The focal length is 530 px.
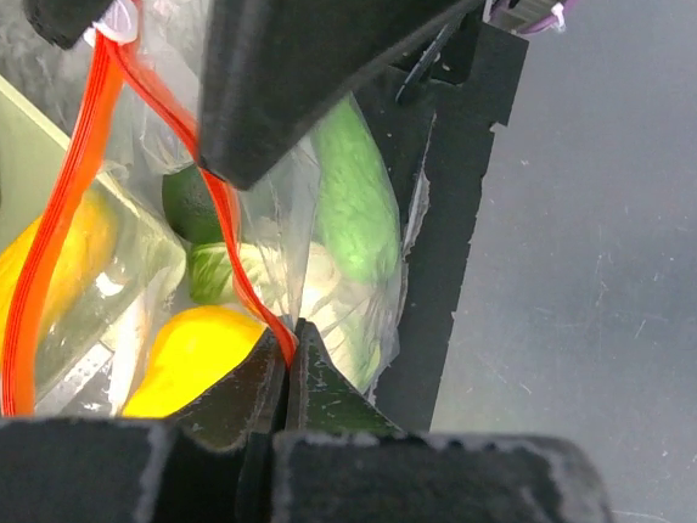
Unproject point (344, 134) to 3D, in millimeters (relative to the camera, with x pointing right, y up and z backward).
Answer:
(-2, 70, -292)

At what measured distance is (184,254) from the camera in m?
0.28

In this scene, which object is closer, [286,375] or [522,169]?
[286,375]

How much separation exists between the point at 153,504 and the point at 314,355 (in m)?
0.08

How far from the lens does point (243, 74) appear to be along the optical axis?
75 mm

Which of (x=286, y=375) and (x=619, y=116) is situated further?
(x=619, y=116)

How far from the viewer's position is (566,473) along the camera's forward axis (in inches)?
1.30

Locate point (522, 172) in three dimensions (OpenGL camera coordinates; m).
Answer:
(0.134, 0.069, -0.415)

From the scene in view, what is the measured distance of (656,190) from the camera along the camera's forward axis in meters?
0.46

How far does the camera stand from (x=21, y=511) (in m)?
0.03

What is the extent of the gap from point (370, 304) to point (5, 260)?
0.674 ft

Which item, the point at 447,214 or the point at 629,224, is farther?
the point at 629,224

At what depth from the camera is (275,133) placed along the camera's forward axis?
8.6 cm

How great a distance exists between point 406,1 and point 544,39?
0.37m

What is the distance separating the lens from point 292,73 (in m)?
0.08

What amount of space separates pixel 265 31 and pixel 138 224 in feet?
0.83

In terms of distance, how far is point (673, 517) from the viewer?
1.624 ft
